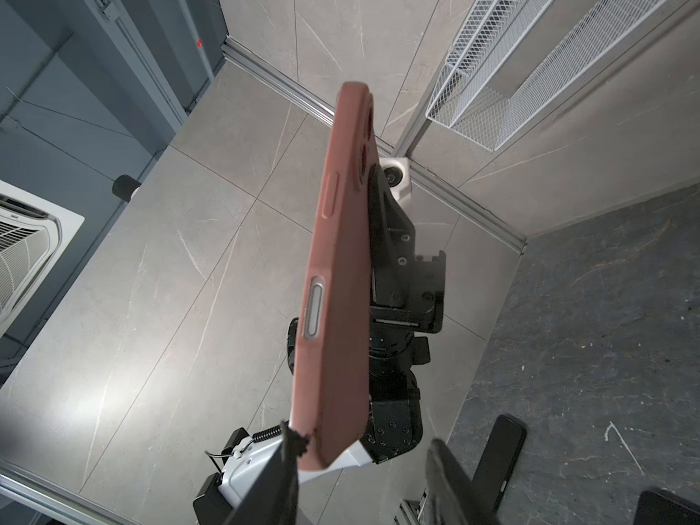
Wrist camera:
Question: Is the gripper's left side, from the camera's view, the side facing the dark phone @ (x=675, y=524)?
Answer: no

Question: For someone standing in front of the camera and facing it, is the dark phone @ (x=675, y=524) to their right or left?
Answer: left

